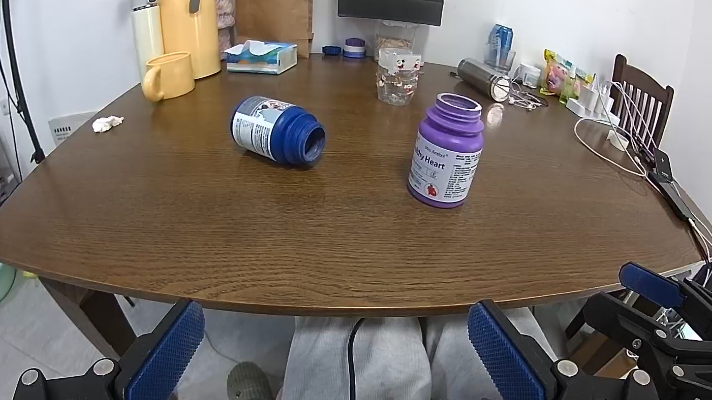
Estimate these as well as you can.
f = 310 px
How far is the brown table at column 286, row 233 from me, looking through this camera? Tell me briefly. I'd say 0.257 m.
How far is the steel flask from me, looking through this camera? Tell me briefly. I'd say 0.576 m.
How far is the yellow thermos jug from me, looking through this camera? Tell me briefly. I'd say 0.498 m.
How far is the dark blue open-mouthed jar at column 277, row 135 from me, looking through this camera? Tell me briefly. I'd say 0.294 m.
How far is the tissue box from me, looking through this camera? Tell me briefly. I'd say 0.585 m.
How far is the yellow mug from me, looking through this camera? Tell me briefly. I'd say 0.479 m.
The dark blue open-mouthed jar at column 277, row 135 — how wide is it in reality? Reply in plain English. The dark blue open-mouthed jar at column 277, row 135: about 0.061 m.
How far is the purple jar at column 446, row 152 from where the picture was taken? Tell me briefly. Roughly 0.252 m from the viewpoint.
